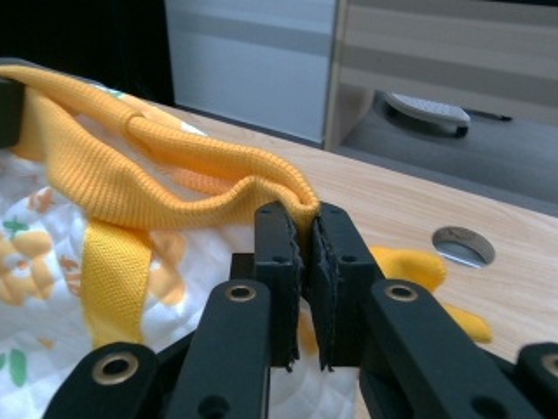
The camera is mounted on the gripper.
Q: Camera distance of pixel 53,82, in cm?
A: 10.2 centimeters
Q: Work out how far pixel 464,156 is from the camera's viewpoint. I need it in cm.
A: 153.4 centimeters
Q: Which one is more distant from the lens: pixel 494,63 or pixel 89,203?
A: Pixel 494,63
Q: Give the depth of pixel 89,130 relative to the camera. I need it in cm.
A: 10.8 centimeters
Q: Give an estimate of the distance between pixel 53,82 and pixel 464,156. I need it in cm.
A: 165.0 centimeters
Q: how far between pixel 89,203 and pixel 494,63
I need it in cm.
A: 129.1 centimeters
